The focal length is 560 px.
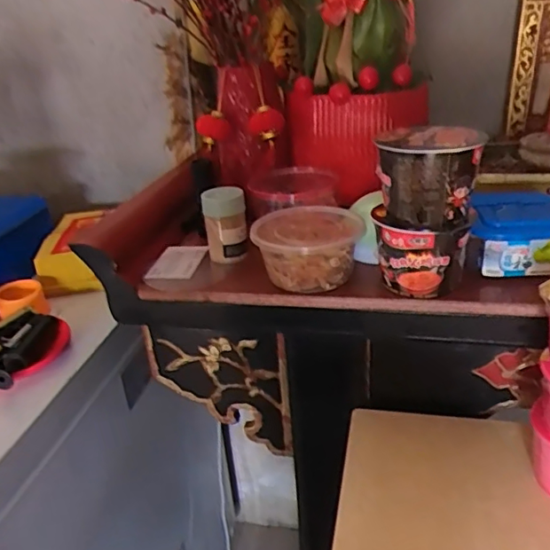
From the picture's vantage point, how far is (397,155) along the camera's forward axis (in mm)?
486

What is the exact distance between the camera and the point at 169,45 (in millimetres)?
1016

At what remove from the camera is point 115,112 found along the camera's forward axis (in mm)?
1182

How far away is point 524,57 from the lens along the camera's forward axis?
87.4 cm

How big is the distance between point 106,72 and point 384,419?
0.884 meters

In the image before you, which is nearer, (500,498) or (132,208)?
(500,498)

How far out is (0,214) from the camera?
1.002 m

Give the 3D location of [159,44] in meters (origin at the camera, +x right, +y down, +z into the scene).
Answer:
(-0.215, -0.428, 1.034)

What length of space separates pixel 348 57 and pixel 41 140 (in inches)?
31.71

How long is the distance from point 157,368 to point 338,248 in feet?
1.020

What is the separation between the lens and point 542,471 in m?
0.517

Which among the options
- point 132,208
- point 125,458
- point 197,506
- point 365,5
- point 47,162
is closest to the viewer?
point 365,5

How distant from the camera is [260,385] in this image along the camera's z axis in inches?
27.20

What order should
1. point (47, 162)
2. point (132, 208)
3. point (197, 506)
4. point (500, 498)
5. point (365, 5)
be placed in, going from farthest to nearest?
point (197, 506) → point (47, 162) → point (132, 208) → point (365, 5) → point (500, 498)

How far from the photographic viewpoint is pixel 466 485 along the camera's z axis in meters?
0.543

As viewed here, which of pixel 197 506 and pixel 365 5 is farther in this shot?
pixel 197 506

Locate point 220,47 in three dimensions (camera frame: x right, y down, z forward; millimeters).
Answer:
(-71, -298, 727)

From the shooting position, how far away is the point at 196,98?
103.5 centimetres

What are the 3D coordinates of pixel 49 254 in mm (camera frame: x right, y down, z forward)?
(-378, -35, 931)

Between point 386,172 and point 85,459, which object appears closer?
point 386,172

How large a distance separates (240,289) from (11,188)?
33.55 inches

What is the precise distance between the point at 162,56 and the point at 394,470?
0.822m

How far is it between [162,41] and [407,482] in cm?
85.5
